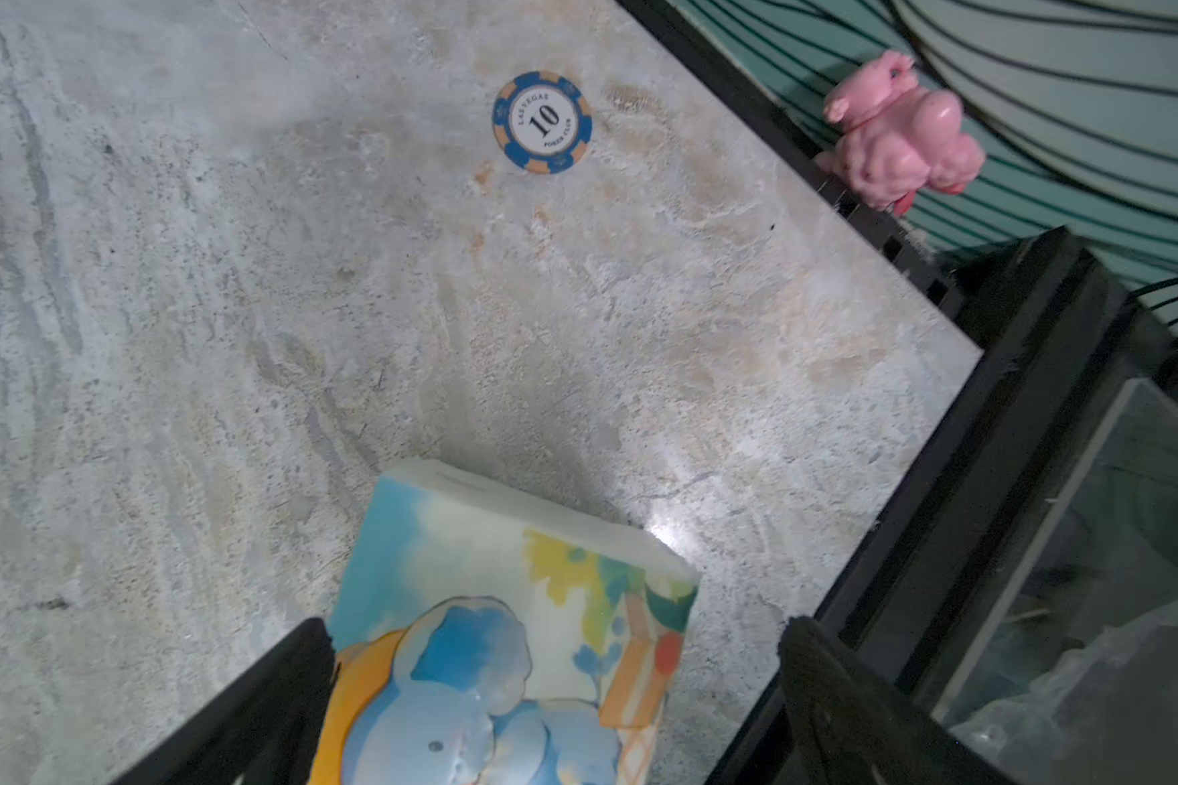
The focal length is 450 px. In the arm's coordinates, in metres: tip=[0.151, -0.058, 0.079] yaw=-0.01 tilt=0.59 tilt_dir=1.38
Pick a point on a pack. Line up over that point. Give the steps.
Pack: pixel (489, 546)
Where the gripper would land: (537, 599)
Gap right in the image: about -0.013 m
Gap up in the image: about 0.014 m
Image right, in the arm's axes = (cos(yaw), sin(yaw)) = (cos(-0.01), sin(-0.01)) = (1.000, -0.010)
Image up, in the arm's axes = (-sin(yaw), cos(yaw)) = (0.010, 1.000)
Move = gap right * image right + gap up * image up = -0.013 * (1.000, -0.010) + 0.014 * (0.010, 1.000) = (-0.013, 0.014) m
Goal = tip + move = (0.151, -0.058) + (-0.013, 0.014) = (0.138, -0.044) m
Distance to move = sqrt((-0.013)^2 + 0.014^2) = 0.019 m
Lined up before the move (within 0.02 m)? 0.019 < 0.02, so yes
